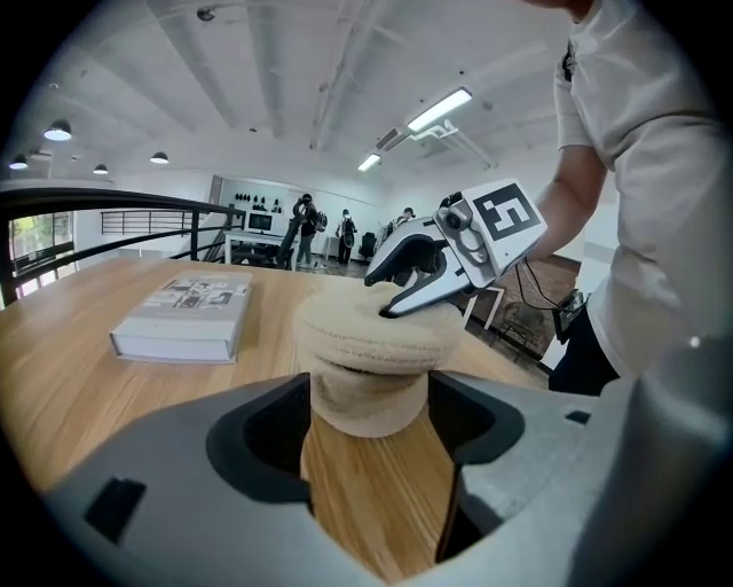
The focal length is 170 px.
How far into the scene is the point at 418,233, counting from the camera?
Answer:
Around 7.6 inches
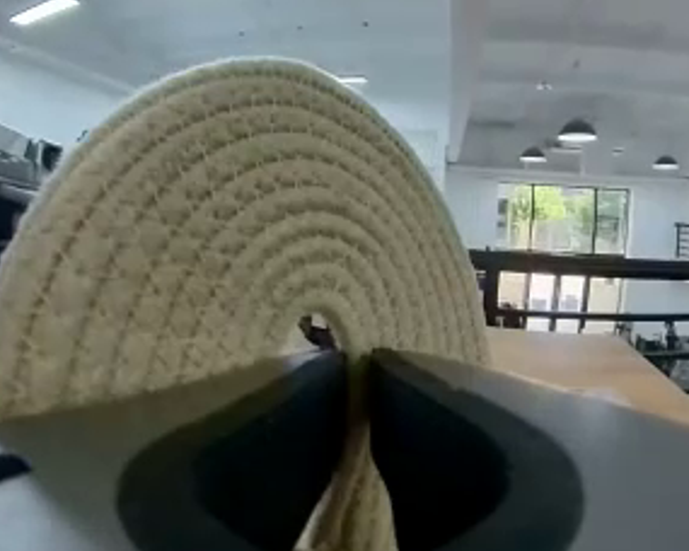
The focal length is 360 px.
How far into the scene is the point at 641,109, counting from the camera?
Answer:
Around 203.7 inches
